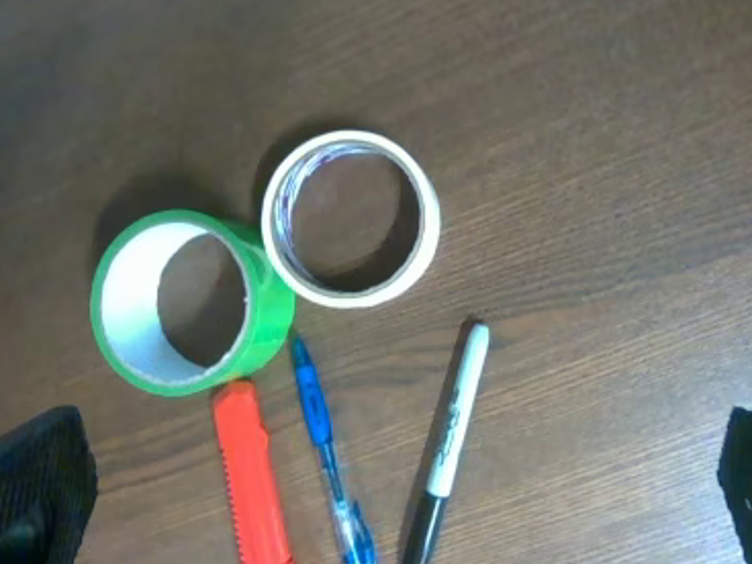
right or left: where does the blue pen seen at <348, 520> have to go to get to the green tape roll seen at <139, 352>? Left.
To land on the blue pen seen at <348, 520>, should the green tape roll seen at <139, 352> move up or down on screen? Down.
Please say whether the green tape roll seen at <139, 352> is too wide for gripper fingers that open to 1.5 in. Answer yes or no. Yes.
